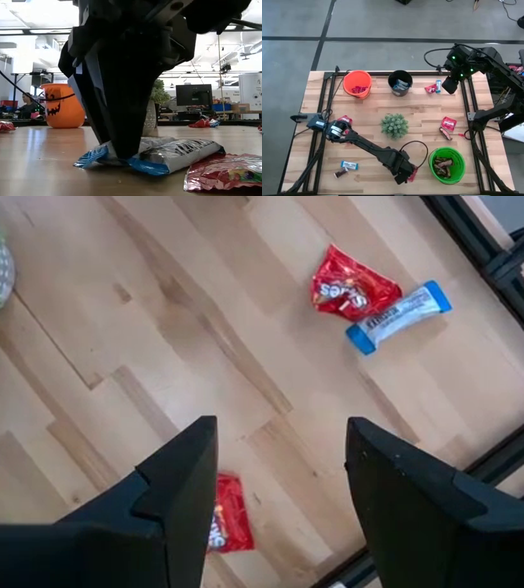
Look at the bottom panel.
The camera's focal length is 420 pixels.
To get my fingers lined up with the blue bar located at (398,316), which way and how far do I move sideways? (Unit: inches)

4.7 inches right

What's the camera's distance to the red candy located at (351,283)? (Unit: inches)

~14.9 inches

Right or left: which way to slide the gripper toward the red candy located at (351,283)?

right

